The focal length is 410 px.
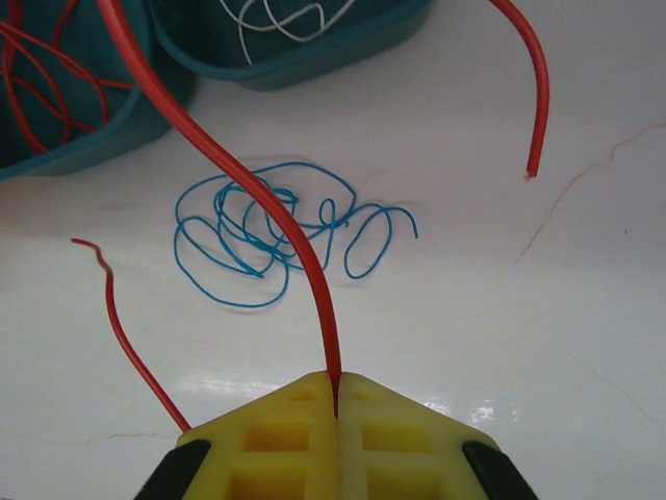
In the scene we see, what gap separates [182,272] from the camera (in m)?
0.282

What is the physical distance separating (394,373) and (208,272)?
0.141 meters

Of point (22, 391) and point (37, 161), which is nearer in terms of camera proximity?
point (37, 161)

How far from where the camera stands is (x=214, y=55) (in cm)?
25.1

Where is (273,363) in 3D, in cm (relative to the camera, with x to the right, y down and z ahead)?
(-3.9, 7.7, 27.7)

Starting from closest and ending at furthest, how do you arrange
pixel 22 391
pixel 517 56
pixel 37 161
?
pixel 37 161, pixel 517 56, pixel 22 391

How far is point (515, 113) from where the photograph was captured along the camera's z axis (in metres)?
0.240

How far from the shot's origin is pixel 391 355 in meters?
0.264

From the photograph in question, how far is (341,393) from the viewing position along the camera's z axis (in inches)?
3.15

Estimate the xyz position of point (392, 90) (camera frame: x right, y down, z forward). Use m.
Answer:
(0.038, -0.098, 0.250)

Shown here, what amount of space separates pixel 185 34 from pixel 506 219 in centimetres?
21.2

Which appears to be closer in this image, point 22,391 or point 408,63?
point 408,63

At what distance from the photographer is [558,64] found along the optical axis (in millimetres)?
234

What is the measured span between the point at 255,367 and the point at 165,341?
68mm

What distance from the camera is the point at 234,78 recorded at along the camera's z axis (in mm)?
200

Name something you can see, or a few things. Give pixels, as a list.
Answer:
- loose red cable (302, 250)
- tangled blue cable (264, 244)

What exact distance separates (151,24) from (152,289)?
16.8 cm

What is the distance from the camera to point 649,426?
243 millimetres
